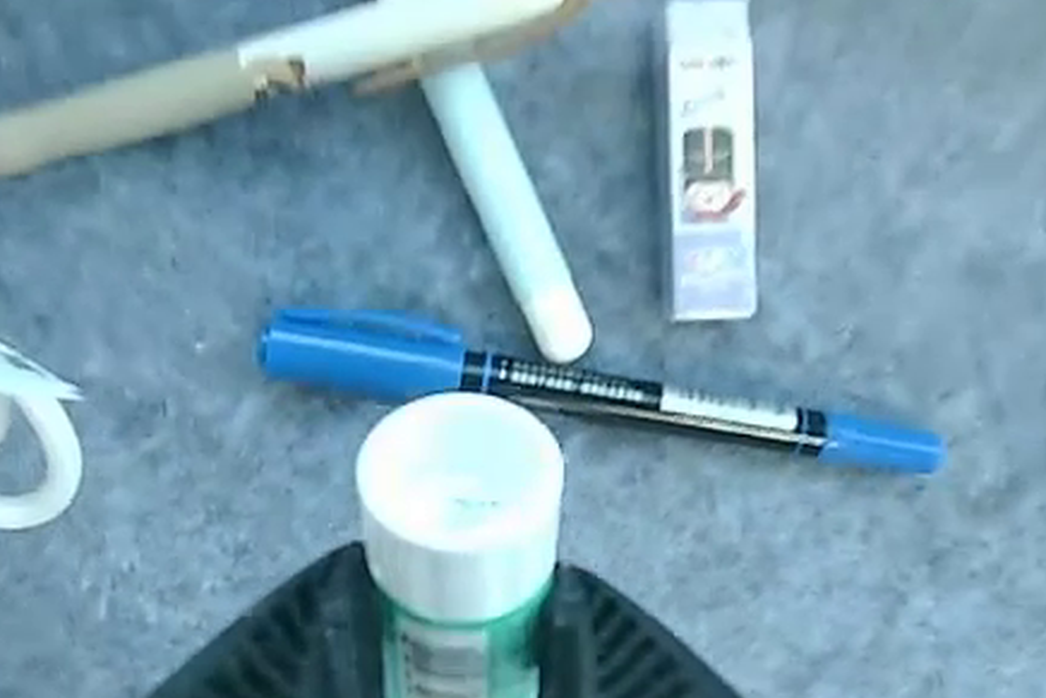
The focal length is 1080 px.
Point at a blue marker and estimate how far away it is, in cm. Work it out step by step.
Position in the image: (603, 389)
Edge pixels: (265, 330), (937, 468)
Size in the image = √((937 − 265)² + (468 − 330)²) = 686 px
Actual size ≈ 13.9 cm
Depth = focal length × actual size / size in the image = 1080 × 13.9 / 686 = 21.9 cm
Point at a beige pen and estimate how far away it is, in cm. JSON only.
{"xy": [293, 63], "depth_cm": 19.7}
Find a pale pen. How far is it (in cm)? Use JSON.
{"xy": [478, 147], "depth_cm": 21.0}
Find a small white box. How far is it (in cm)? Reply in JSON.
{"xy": [711, 159], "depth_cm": 20.7}
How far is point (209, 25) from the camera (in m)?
0.213
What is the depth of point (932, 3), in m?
0.222
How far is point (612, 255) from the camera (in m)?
0.222
